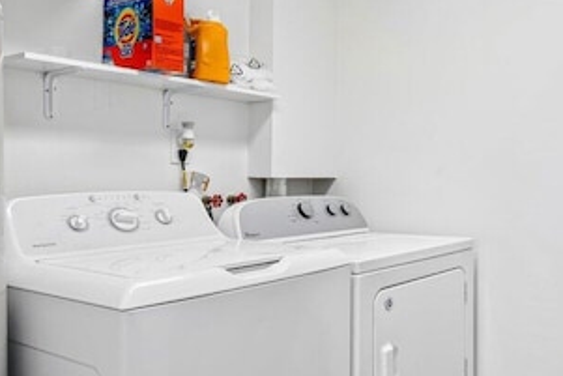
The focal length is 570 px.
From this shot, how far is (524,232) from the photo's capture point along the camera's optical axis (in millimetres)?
2147

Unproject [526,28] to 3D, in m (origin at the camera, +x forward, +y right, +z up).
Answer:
(2.15, 0.98, 0.64)

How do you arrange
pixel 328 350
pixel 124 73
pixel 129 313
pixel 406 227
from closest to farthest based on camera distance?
1. pixel 129 313
2. pixel 328 350
3. pixel 124 73
4. pixel 406 227

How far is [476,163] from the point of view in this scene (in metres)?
2.31

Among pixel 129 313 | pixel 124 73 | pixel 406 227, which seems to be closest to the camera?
pixel 129 313

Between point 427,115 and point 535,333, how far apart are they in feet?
3.39

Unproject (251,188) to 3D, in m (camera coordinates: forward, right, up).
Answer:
(2.73, -0.12, 0.00)

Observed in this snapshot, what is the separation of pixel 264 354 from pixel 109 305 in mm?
396

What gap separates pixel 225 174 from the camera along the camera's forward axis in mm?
2627

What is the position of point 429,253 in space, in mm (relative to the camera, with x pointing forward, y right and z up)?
(1971, 523, -232)

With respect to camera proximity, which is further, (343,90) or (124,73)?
(343,90)

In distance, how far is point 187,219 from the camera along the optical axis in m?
2.14

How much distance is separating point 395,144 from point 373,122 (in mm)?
171

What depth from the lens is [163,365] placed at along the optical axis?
4.19 feet

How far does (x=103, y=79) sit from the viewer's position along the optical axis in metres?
2.25

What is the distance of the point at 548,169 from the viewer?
2075 mm

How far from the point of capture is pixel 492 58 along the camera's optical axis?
225 cm

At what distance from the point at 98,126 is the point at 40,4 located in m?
0.43

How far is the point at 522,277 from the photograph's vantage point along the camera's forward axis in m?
2.16

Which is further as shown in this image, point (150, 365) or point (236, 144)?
point (236, 144)

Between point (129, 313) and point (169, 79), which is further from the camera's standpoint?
point (169, 79)

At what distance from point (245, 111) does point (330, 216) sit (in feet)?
2.07

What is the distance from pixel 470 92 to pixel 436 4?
44 centimetres
